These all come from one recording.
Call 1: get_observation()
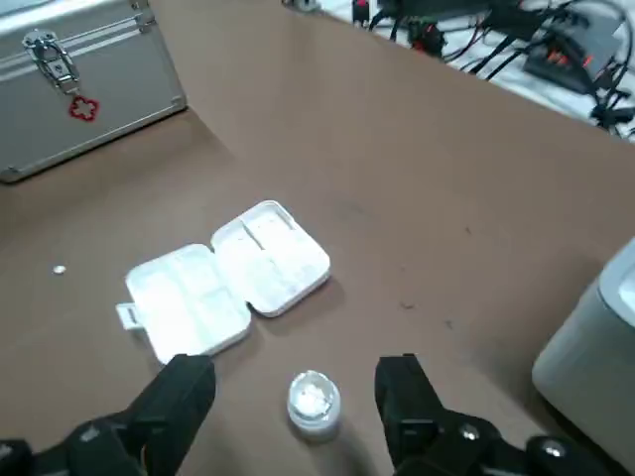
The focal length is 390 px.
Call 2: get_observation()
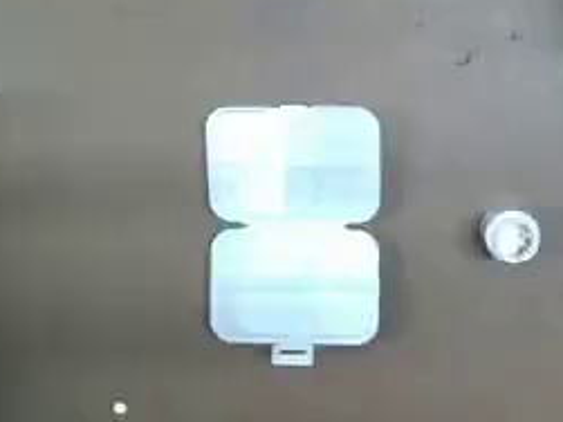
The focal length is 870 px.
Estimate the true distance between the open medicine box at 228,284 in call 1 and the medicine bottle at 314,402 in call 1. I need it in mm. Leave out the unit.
138

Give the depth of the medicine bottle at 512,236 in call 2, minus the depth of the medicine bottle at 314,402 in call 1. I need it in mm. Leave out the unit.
309

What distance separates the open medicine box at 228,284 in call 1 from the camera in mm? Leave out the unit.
328

